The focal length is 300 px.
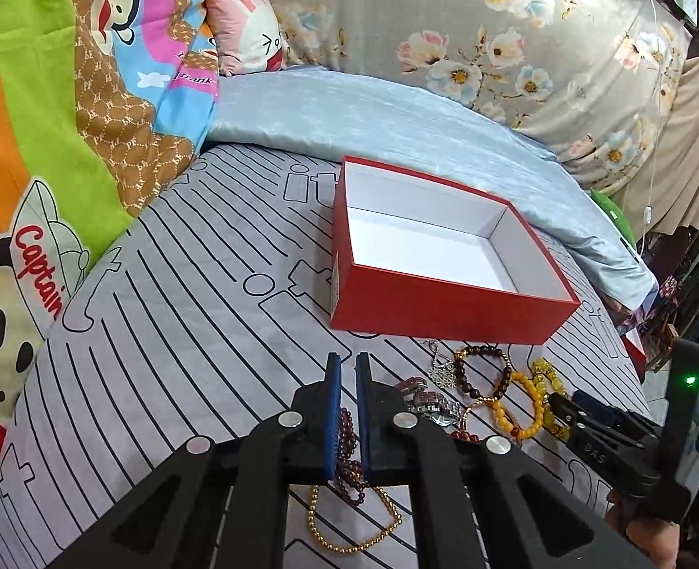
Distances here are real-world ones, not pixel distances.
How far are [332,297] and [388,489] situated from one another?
0.479 ft

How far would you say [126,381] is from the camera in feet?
0.49

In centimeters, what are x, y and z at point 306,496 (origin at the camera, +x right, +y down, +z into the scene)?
(-2.4, 12.0, 13.8)

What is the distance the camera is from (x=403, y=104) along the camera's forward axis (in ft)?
2.65

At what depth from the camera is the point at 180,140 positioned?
346 millimetres

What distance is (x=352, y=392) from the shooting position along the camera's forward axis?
0.628ft

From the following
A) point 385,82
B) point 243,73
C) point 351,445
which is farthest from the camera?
point 385,82

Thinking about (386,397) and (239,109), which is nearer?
(386,397)

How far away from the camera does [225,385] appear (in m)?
0.17

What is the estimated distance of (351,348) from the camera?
0.714ft

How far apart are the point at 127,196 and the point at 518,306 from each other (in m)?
0.45

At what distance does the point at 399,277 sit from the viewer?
0.614ft

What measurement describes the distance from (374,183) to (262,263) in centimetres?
16.1

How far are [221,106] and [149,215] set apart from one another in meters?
0.32

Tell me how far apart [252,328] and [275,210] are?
155mm

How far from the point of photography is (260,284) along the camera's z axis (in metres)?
0.24

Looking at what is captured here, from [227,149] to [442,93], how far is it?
39.37 inches

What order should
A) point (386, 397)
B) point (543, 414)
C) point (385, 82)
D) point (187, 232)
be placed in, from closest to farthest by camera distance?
point (386, 397)
point (543, 414)
point (187, 232)
point (385, 82)

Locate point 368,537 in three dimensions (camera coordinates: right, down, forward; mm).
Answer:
(11, 144, 126)

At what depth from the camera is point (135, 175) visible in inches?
12.44

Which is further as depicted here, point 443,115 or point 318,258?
point 443,115

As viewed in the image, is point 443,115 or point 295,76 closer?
point 295,76

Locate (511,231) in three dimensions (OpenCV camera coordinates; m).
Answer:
(0.208, -0.067, 0.343)
